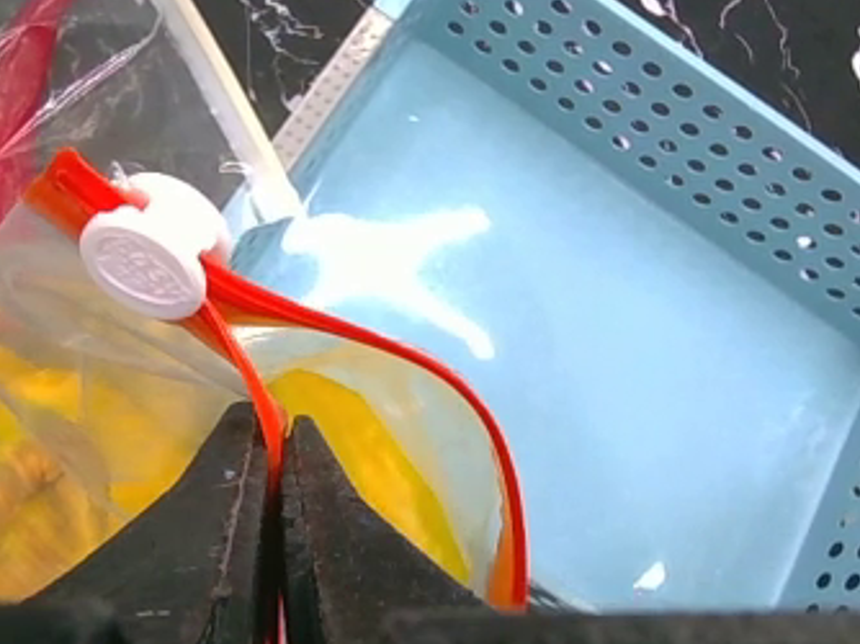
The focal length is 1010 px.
Prompt: The white slider near <140, 251> width? Give it in mm.
Response: Probably around 14mm.

Prompt: Please report the distance between the lens and the white slider near <140, 251>. Give it in mm.
Response: It's 117mm away.

